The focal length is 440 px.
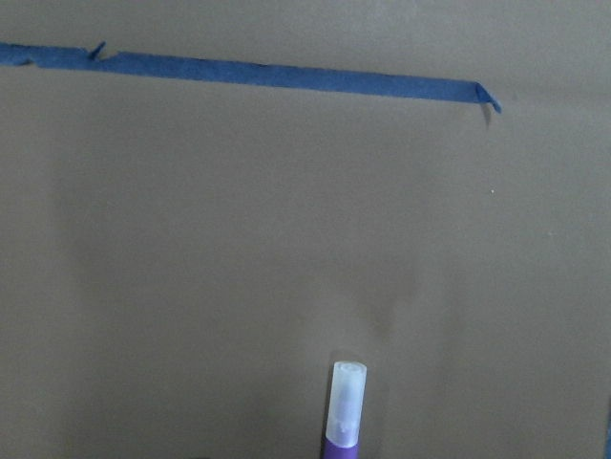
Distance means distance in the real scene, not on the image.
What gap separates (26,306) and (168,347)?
0.070 metres

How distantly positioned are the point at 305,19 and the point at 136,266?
0.457 ft

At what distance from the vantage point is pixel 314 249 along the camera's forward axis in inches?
8.29

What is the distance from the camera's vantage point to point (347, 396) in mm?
209

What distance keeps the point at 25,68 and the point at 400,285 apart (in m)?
0.201

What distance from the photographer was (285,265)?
211 mm

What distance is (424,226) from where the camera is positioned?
0.694 ft

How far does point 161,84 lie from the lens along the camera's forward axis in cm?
20.4

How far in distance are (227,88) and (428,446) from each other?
0.198 metres

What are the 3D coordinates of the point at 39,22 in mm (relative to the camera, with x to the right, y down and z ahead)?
(-122, -94, 200)

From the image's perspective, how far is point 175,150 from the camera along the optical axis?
0.206 meters

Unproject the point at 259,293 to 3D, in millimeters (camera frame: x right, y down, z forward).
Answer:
(-23, 31, 211)

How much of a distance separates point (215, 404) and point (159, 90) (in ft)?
0.496

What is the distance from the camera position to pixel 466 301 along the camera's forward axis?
215 millimetres

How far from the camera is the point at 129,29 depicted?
0.202m

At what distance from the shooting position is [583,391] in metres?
0.219

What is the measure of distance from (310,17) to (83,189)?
132 millimetres

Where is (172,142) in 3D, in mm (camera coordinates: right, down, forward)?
(-62, -40, 205)
